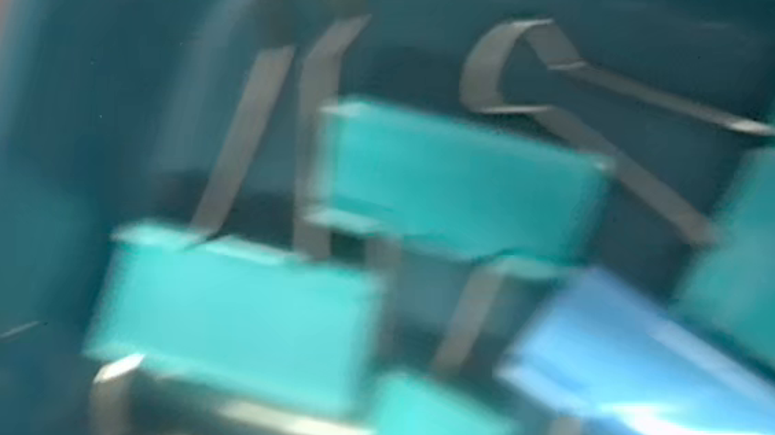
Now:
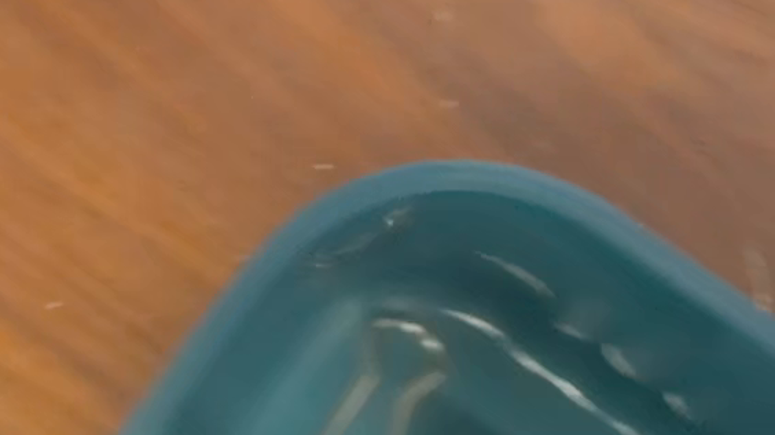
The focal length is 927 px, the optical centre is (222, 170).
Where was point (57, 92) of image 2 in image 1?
out of view
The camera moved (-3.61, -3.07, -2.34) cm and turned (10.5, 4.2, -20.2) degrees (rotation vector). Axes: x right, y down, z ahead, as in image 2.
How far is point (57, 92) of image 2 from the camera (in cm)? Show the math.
Same point in image 1: out of view, so can't triangulate
Depth ≈ 25.3 cm
